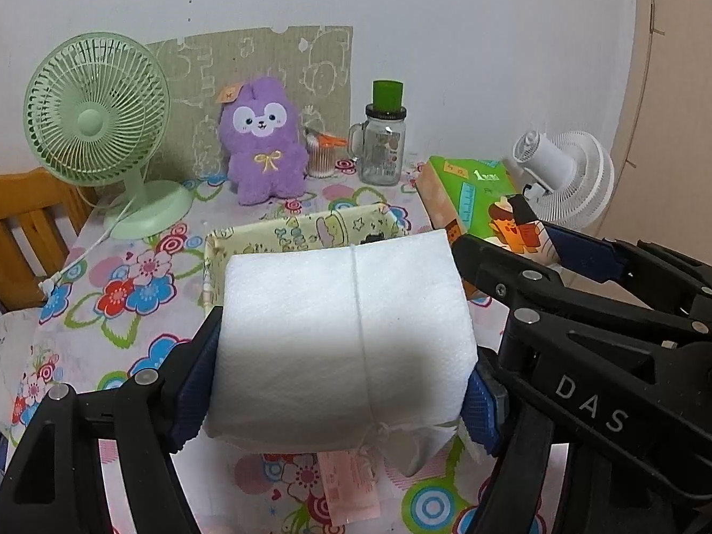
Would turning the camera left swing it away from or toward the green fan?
Toward.
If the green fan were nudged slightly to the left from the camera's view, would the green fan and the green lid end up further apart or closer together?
Further apart.
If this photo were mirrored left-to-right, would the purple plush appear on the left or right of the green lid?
Right.
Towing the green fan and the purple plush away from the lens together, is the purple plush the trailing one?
No.
